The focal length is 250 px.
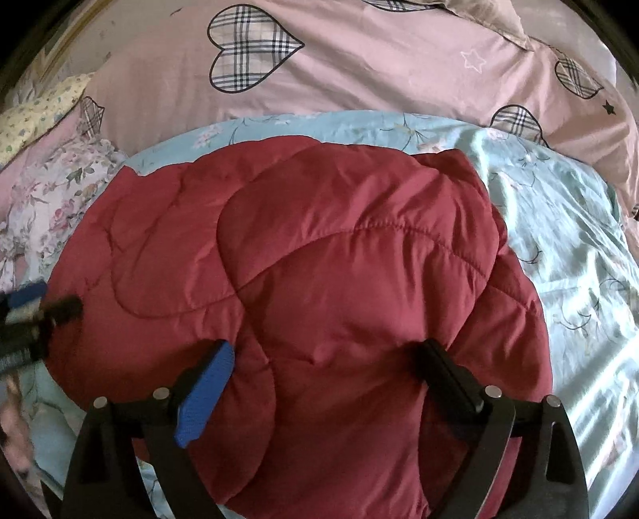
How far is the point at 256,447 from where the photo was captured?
81 mm

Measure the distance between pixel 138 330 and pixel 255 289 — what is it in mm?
71

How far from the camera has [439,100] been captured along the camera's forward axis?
0.348 m

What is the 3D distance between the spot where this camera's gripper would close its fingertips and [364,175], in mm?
101

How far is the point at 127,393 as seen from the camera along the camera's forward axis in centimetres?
8.7

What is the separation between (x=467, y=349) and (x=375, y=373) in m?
0.046

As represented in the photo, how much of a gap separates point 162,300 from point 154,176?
0.679ft

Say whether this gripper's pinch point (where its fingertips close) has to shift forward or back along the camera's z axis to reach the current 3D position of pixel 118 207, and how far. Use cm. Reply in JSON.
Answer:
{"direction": "forward", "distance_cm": 5.2}

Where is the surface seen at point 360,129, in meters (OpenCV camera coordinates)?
(0.062, -0.251, 0.372)

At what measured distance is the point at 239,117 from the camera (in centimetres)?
42.0

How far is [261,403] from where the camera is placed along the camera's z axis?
0.092 meters

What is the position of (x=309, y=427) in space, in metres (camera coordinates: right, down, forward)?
(-0.006, 0.062, 0.085)

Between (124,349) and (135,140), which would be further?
(135,140)

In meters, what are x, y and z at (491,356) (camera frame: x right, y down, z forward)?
(0.079, 0.039, 0.092)

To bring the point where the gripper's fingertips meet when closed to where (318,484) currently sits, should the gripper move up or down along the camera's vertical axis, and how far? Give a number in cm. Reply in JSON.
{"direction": "down", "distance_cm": 4.5}

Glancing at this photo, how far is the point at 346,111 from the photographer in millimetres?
400

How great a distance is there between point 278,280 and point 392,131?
0.374 meters

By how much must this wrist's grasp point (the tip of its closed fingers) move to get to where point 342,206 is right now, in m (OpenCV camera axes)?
(0.009, -0.073, 0.001)

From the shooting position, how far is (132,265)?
5.06 inches

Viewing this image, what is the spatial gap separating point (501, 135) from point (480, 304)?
469 mm

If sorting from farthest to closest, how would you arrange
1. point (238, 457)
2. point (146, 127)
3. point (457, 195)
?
point (146, 127) > point (457, 195) > point (238, 457)

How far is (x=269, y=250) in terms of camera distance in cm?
12.3

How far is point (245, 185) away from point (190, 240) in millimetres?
68

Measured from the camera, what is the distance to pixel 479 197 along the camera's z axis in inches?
5.94

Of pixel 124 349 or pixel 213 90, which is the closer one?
pixel 124 349

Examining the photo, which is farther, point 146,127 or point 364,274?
point 146,127

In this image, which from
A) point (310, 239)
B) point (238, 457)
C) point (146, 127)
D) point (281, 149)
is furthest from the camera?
point (146, 127)
